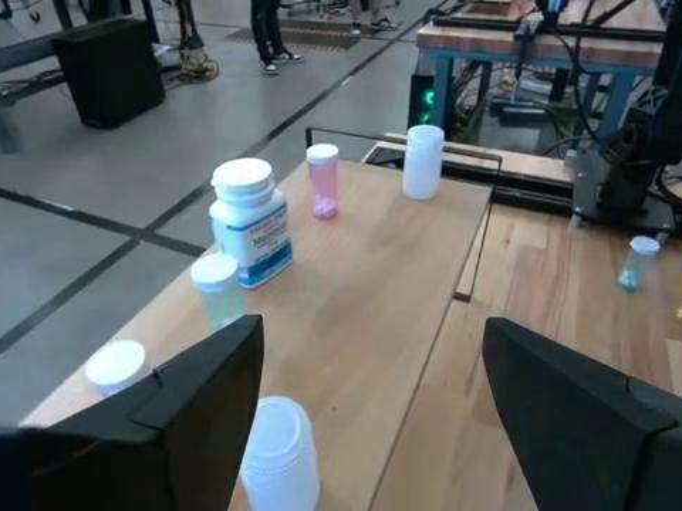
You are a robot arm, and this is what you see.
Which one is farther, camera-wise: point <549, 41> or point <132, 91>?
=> The farther one is point <132, 91>.
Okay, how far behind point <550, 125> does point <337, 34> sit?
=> 227cm more distance.
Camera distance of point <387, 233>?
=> It's roughly 39cm from the lens.
